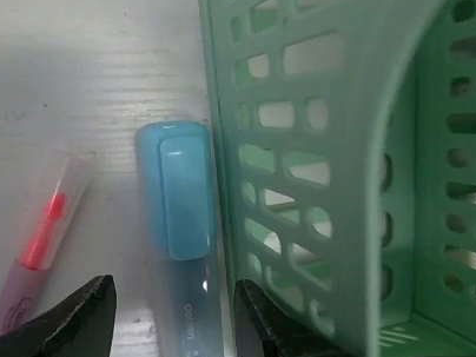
Input: If the pink pen at pixel (39, 257) were moved halfway toward the light-blue capped highlighter at pixel (187, 235), would it then be left of the light-blue capped highlighter at pixel (187, 235) in the camera's view?
a: yes
b: no
Output: a
Input: If a flashlight at the light-blue capped highlighter at pixel (187, 235) were aimed straight at the pink pen at pixel (39, 257), which way across the photo would its beam point, left or right?
a: left
b: right
Output: a
